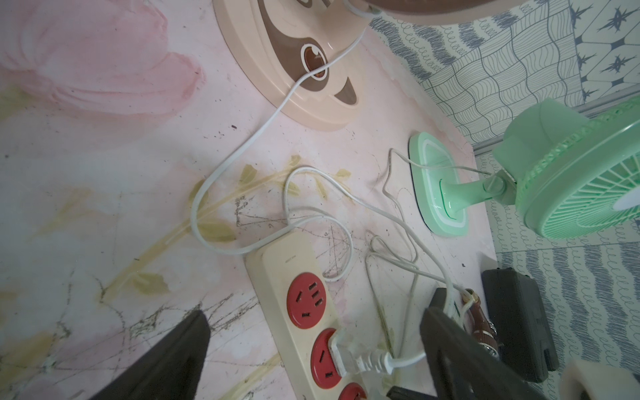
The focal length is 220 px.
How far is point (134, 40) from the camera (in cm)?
16.5
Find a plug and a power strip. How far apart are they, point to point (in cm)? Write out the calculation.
Plug: at (354, 359), depth ≈ 15.7 cm
Power strip: at (285, 274), depth ≈ 16.7 cm
Gap in the image plane ≈ 7.2 cm
Depth gap = 16.7 − 15.7 = 1.0 cm
Total distance = √(gap in the image plane² + depth gap²) = √(7.2² + 1.0²) = 7.3 cm
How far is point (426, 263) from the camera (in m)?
0.368
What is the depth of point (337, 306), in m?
0.227
